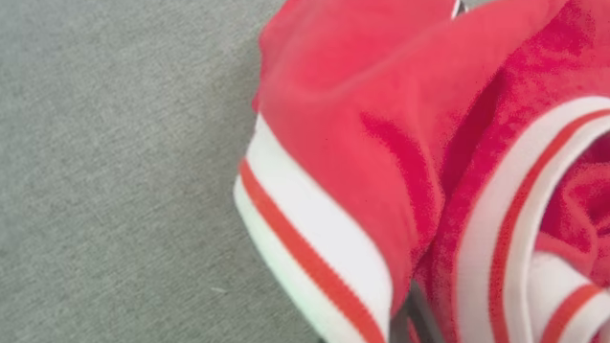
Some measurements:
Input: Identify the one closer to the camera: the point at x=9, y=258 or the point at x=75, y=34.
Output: point at x=9, y=258
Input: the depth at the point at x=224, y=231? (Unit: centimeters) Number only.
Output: 17.7
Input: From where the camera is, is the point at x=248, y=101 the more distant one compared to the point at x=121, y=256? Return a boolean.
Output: true
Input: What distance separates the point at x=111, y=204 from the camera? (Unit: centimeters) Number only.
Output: 18.3
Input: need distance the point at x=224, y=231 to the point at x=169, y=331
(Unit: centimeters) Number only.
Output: 3.8
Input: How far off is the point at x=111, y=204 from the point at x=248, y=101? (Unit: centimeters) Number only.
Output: 6.5
